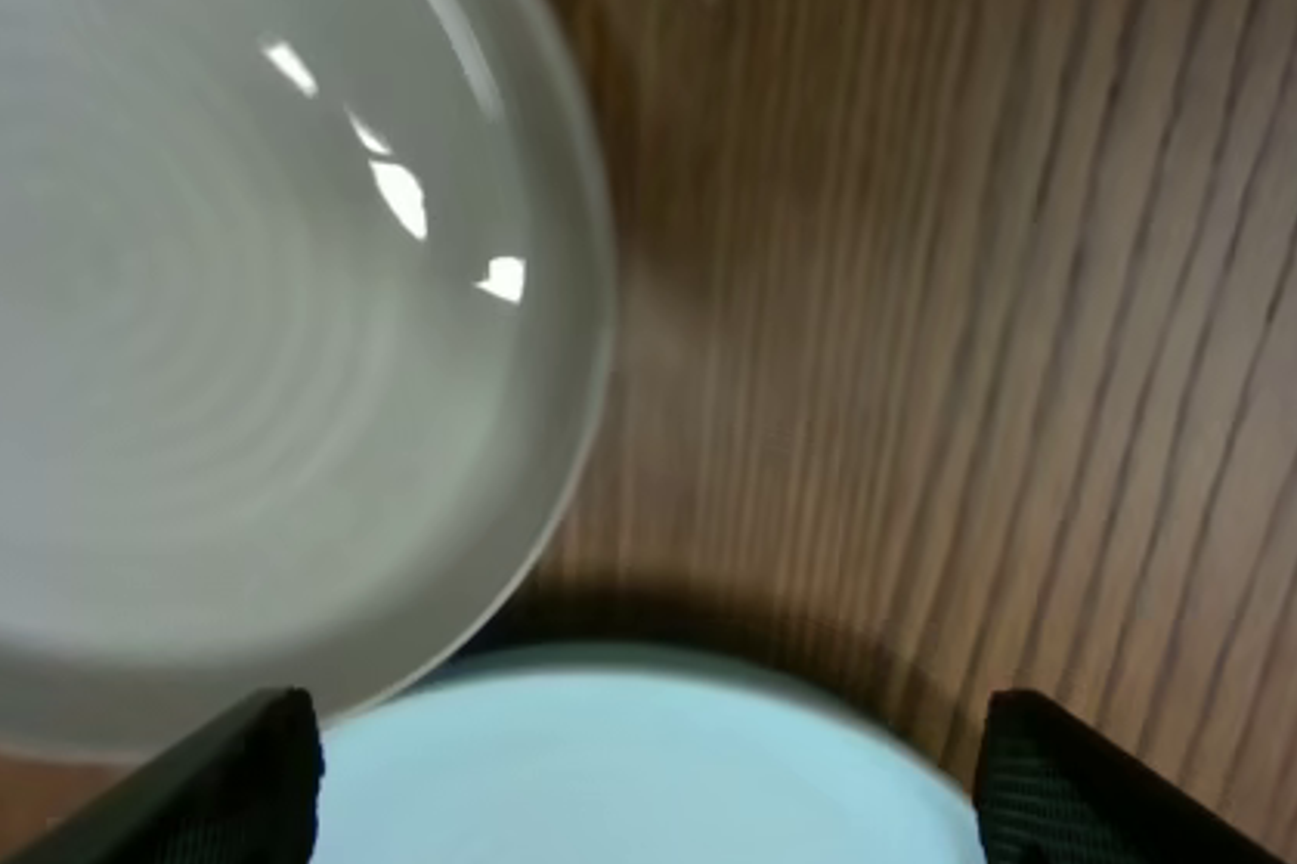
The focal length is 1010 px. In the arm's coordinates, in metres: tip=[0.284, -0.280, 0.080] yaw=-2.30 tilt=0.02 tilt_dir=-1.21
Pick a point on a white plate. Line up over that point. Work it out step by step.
White plate: pixel (134, 246)
Spot straight below the gripper: (630, 383)
Offset right in the image ≈ -0.082 m
Offset up in the image ≈ 0.024 m
Image right, in the arm's axes = (cos(yaw), sin(yaw)) = (cos(-2.30), sin(-2.30)) = (-0.666, -0.746)
Image up, in the arm's axes = (-sin(yaw), cos(yaw)) = (0.746, -0.666)
Move = offset right × image right + offset up × image up = -0.082 × (-0.666, -0.746) + 0.024 × (0.746, -0.666) = (0.073, 0.045) m
Target = tip + move = (0.284, -0.280) + (0.073, 0.045) = (0.357, -0.235) m
Distance to move = √(0.073² + 0.045²) = 0.086 m
Lined up before the move (within 0.02 m)? 0.086 ≥ 0.02, so no
